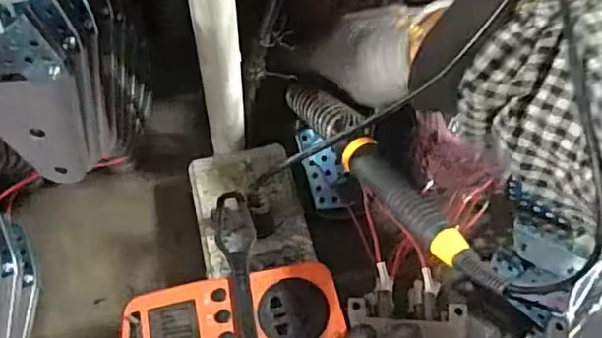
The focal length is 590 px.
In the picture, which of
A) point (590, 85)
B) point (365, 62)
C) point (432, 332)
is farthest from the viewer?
point (365, 62)

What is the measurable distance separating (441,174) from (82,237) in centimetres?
27.7

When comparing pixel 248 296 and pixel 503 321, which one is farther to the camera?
pixel 503 321

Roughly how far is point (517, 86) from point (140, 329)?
24.7 centimetres

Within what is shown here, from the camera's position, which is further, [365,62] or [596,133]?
[365,62]

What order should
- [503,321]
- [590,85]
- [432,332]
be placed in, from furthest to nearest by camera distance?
[503,321] > [432,332] > [590,85]

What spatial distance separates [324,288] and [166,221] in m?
0.167

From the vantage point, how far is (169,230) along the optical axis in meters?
0.460

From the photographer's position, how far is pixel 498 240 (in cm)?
44.8

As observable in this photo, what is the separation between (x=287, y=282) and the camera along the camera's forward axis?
1.154 feet

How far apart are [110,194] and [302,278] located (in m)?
0.194

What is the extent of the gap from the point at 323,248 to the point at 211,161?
11.0 cm

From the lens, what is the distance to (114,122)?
419 millimetres

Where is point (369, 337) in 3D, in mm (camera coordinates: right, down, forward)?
(38, 95, 330)

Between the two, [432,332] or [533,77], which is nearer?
[533,77]

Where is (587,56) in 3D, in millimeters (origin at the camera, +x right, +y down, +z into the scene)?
(133, -52, 271)

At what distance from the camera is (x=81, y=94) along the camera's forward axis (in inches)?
13.47

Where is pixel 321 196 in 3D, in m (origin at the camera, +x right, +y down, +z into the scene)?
(0.015, 0.021, 0.450)

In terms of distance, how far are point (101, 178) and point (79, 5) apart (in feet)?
0.544

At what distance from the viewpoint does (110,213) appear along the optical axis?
17.99 inches

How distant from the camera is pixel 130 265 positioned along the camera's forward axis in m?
0.434

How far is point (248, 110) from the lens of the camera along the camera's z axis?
44.5 cm

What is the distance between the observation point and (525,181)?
1.048ft
